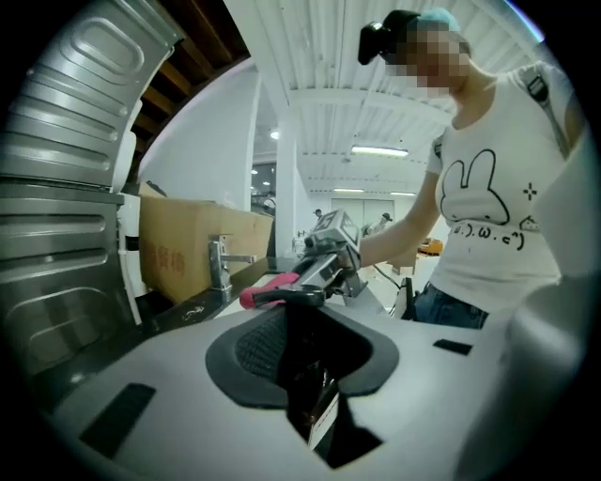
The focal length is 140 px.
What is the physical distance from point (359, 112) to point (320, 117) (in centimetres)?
65.1

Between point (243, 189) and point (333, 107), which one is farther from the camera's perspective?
point (333, 107)

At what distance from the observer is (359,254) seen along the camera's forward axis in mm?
239

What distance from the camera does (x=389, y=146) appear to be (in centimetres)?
243.8

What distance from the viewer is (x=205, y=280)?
1.430ft

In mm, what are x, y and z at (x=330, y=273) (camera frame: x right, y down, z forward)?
(50, 58, 212)

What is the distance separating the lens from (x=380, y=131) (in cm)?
208.2

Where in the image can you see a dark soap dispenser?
[305, 371]

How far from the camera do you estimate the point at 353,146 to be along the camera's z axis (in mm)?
2606

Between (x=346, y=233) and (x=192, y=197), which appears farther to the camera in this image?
(x=192, y=197)

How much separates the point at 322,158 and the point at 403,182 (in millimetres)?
2486

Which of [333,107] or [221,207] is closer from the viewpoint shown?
[221,207]

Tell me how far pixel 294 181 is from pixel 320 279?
183.8cm

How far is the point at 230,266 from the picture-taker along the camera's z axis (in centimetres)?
54.2

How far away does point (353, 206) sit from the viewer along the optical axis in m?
3.845

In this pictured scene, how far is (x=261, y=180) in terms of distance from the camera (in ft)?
13.008

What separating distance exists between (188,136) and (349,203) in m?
3.823

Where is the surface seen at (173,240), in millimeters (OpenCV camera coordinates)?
(-455, 18, 422)
